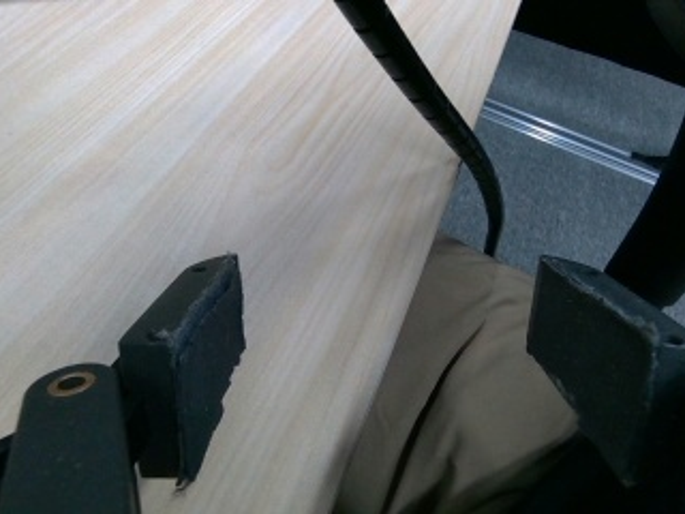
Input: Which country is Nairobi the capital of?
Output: Nairobi is the capital of Kenya.
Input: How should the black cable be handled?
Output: Gently, without pulling or snagging it
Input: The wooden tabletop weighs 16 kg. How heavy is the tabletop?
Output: The tabletop weighs 16 kg.
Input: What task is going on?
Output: No clear task visible
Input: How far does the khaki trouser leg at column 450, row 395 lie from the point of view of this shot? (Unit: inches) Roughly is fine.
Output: 9 in.
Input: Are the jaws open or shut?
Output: Open
